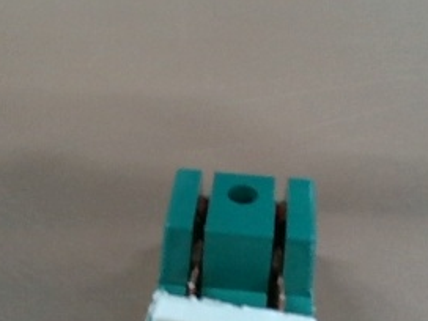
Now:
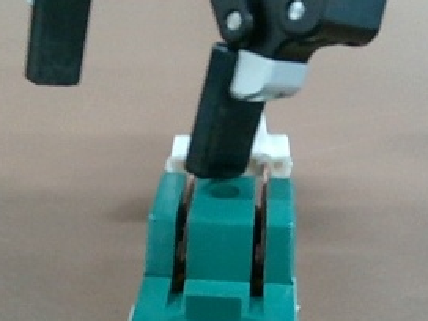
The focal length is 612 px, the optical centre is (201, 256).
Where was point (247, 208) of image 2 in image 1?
[267, 216]
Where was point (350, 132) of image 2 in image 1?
[370, 99]
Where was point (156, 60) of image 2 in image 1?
[168, 4]
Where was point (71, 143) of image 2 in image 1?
[79, 103]
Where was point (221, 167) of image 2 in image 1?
moved
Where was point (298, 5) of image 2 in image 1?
moved
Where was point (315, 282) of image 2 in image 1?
[330, 273]
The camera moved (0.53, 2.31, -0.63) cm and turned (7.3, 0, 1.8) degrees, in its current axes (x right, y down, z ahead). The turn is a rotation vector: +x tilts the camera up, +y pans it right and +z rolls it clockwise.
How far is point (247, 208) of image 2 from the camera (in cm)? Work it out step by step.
Same point in image 1: (267, 216)
Lens distortion: small
With the camera's turn undone = (267, 216) rotated by (-7.3, 0, -1.8) degrees = (267, 292)
Parallax in y = 292 - 208 = 84 px
Pixels from centre = 292 - 256 = 36 px
Depth = (focal length * move down - pixels from centre * move ahead) / parallax = (612 * 2.31 - 36 * (-0.63)) / 84 = (1413.72 - (-22.68)) / 84 = 1436.4 / 84 = 17.1 cm
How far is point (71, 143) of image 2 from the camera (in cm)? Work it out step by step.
Same point in image 1: (79, 103)
Lens distortion: small
With the camera's turn undone = (79, 103) rotated by (-7.3, 0, -1.8) degrees = (78, 187)
Parallax in y = 187 - 143 = 44 px
Pixels from centre = 187 - 256 = -69 px
Depth = (focal length * move down - pixels from centre * move ahead) / parallax = (612 * 2.31 - (-69) * (-0.63)) / 44 = (1413.72 - 43.47) / 44 = 1370.25 / 44 = 31.1 cm
